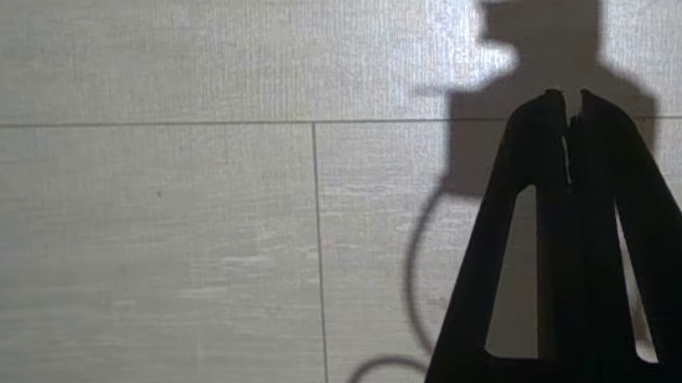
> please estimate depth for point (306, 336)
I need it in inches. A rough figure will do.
22 inches
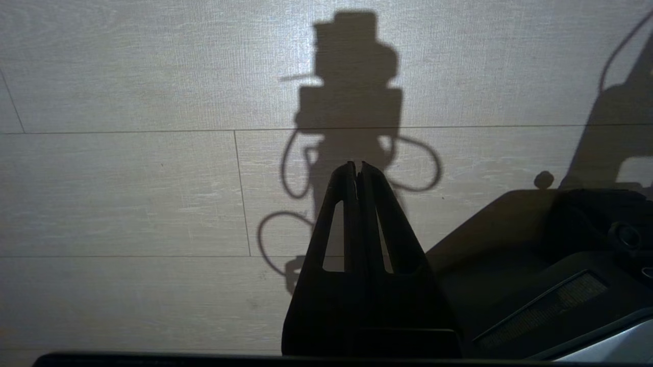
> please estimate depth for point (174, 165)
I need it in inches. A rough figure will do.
18 inches
